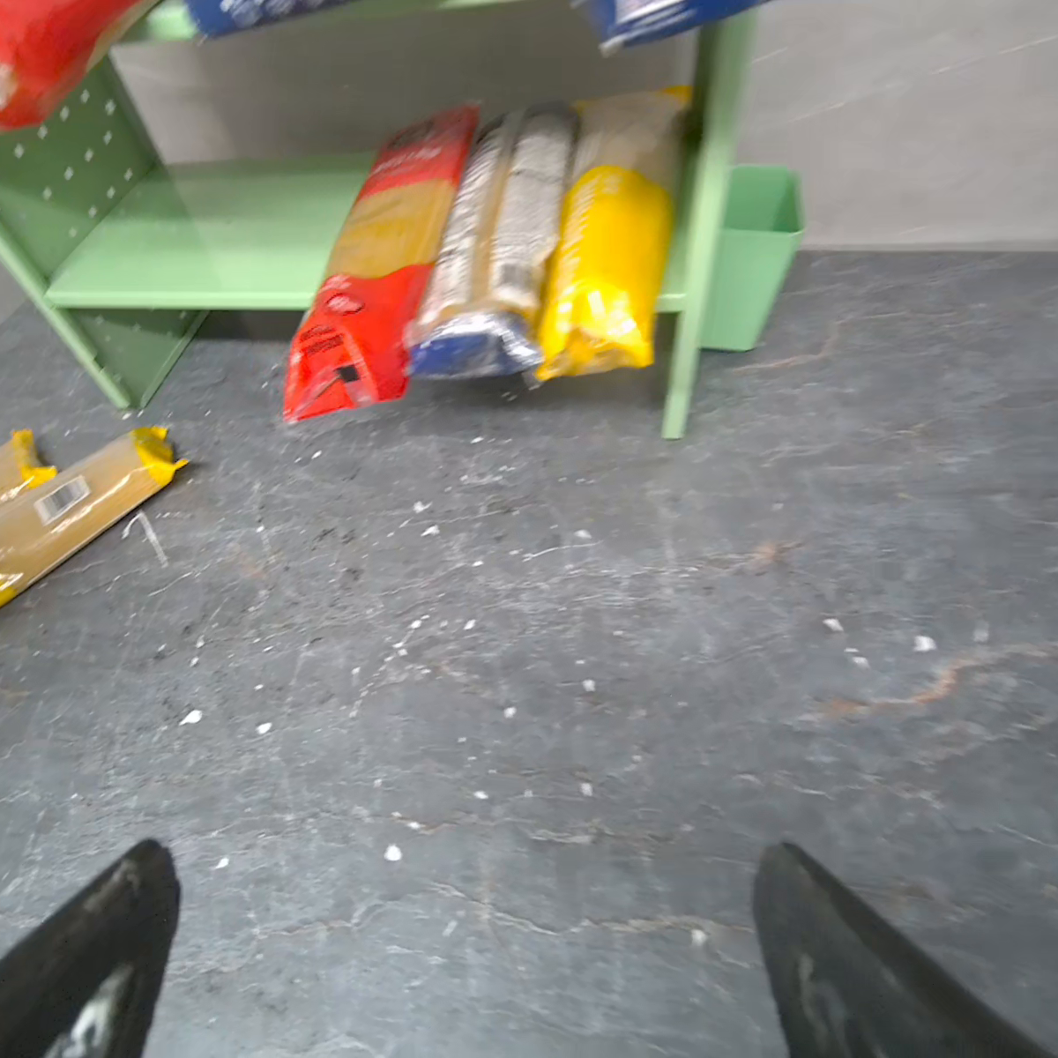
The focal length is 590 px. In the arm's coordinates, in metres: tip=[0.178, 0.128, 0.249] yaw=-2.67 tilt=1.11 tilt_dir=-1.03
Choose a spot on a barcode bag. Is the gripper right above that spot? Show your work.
Barcode bag: at (349, 343)
Going straight down, the gripper lands at: (530, 956)
Error right in the picture ≈ -0.073 m
Error up in the picture ≈ 0.249 m
Picture right, in the arm's axes = (cos(yaw), sin(yaw)) = (cos(-2.67), sin(-2.67)) = (-0.891, -0.454)
Picture up, in the arm's axes = (-sin(yaw), cos(yaw)) = (0.454, -0.891)
Move = error right × picture right + error up × picture up = -0.073 × (-0.891, -0.454) + 0.249 × (0.454, -0.891) = (0.178, -0.189) m
Target = tip + move = (0.178, 0.128) + (0.178, -0.189) = (0.356, -0.061) m
Length of the move = √(0.178² + (-0.189)²) = 0.260 m
Lined up (within 0.02 m)? 0.260 ≥ 0.02, so no
